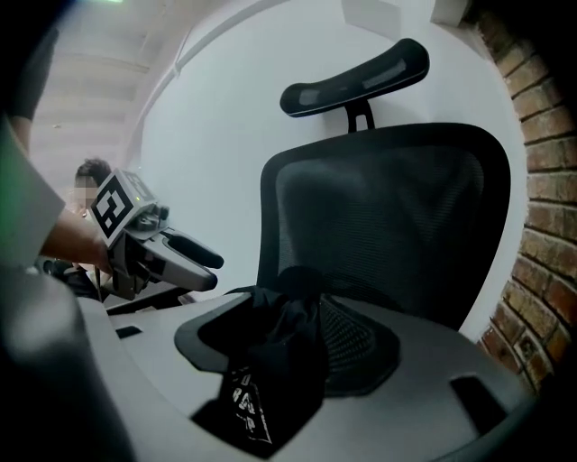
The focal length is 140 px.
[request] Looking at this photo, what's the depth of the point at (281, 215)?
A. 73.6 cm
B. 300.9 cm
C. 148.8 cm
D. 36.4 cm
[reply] D. 36.4 cm
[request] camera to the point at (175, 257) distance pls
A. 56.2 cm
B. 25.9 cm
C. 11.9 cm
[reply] C. 11.9 cm
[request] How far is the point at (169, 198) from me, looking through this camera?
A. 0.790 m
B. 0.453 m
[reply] A. 0.790 m
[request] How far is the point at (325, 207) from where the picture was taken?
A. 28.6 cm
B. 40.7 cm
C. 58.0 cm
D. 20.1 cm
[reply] A. 28.6 cm
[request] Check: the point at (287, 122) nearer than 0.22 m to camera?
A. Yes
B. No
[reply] B. No
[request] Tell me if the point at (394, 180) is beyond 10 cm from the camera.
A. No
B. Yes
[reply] B. Yes
